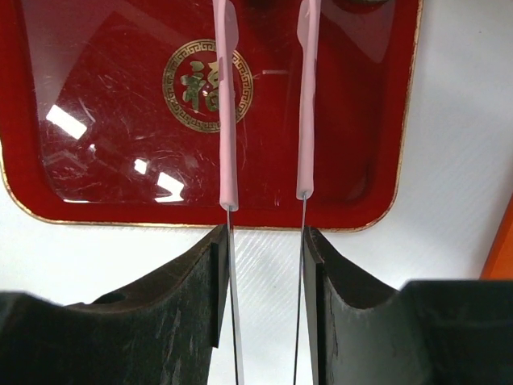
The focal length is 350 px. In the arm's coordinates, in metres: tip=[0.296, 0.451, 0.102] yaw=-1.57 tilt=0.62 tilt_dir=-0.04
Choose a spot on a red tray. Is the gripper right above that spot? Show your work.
Red tray: at (102, 73)
Spot straight below the gripper: (269, 185)
Error right in the picture ≈ -0.101 m
Error up in the picture ≈ 0.071 m
Picture right, in the arm's axes = (cos(yaw), sin(yaw)) = (cos(-1.57), sin(-1.57)) = (0.001, -1.000)
Picture up, in the arm's axes = (-sin(yaw), cos(yaw)) = (1.000, 0.001)
Move = error right × picture right + error up × picture up = -0.101 × (0.001, -1.000) + 0.071 × (1.000, 0.001) = (0.071, 0.101) m
Target = tip + move = (0.296, 0.451) + (0.071, 0.101) = (0.367, 0.552) m
Length of the move = √(0.071² + 0.101²) = 0.123 m
Lined up (within 0.02 m)? 0.123 ≥ 0.02, so no
